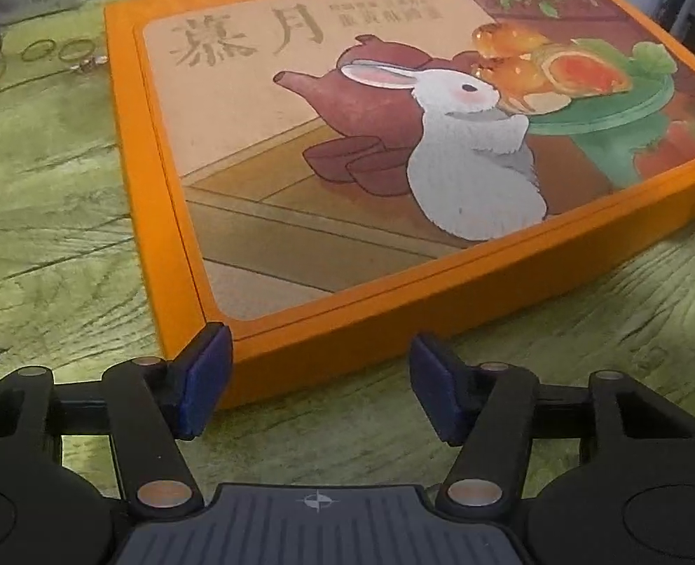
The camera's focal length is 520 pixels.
The range from the camera to the spot at (597, 465) is 68 millimeters.
Seen from the camera, the spot at (561, 509) lies at a depth of 60 millimeters.
The distance between the camera and the spot at (530, 252) comes out to 196 millimeters.
The spot at (362, 439) appears at a camera distance of 208 millimeters.
